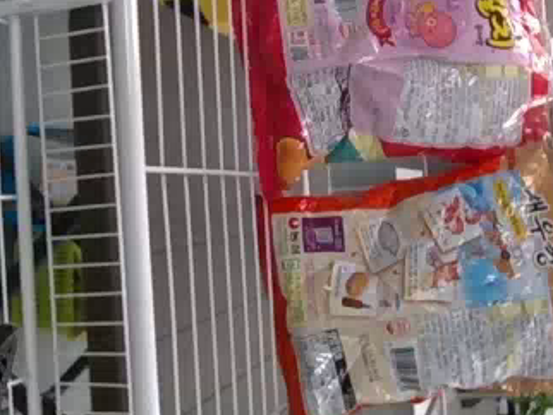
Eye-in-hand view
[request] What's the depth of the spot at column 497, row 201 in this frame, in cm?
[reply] 44.6 centimeters
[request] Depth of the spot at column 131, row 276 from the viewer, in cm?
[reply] 30.5 centimeters
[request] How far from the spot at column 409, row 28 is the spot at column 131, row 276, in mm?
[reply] 247 millimeters
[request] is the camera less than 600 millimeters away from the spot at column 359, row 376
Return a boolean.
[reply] true
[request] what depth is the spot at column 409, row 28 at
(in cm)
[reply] 43.2 centimeters
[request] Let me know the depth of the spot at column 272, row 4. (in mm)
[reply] 434 millimeters
